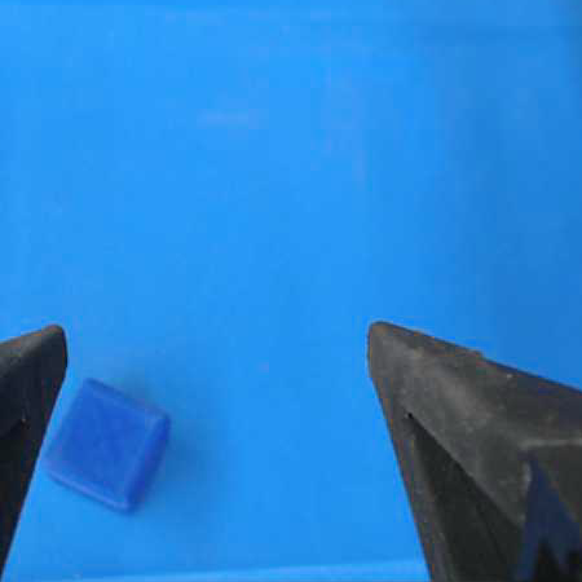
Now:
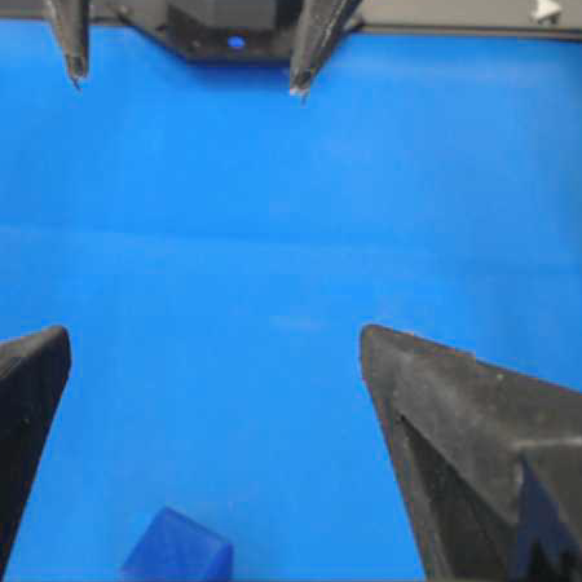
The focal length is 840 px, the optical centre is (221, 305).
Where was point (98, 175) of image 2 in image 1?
out of view
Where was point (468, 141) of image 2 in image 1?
out of view
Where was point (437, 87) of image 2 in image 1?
out of view
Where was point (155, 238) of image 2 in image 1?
[82, 10]
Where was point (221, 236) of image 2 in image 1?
[165, 3]
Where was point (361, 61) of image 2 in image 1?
out of view
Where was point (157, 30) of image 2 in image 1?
out of view
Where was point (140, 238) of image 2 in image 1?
[62, 10]
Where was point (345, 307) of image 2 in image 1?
[320, 99]
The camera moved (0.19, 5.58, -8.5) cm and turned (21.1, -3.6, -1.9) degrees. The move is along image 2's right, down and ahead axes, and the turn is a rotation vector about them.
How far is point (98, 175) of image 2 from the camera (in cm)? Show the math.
Match in image 1: out of view, so can't triangulate
Depth by eye ~ 57.9 cm
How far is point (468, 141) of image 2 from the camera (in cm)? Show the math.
Match in image 1: out of view, so can't triangulate
Depth by eye ~ 60.4 cm
